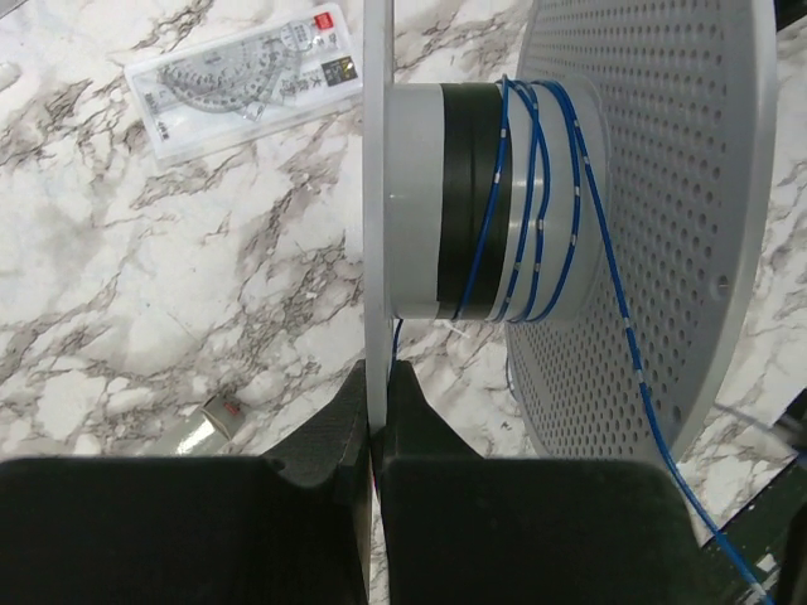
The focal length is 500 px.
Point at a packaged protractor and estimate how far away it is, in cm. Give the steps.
Pixel: (208, 97)
Edge pixels: (143, 117), (353, 51)
Span in pixels = sqrt((353 - 143)**2 + (117 - 51)**2) = 220 px
Physical span ~ 17.2 cm
Distance from the camera = focal length * physical span / span in pixels = 500 * 17.2 / 220 = 39.1 cm
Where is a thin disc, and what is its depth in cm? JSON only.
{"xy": [682, 69], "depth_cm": 9.7}
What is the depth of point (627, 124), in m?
0.119
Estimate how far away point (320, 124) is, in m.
0.397
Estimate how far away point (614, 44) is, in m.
0.124
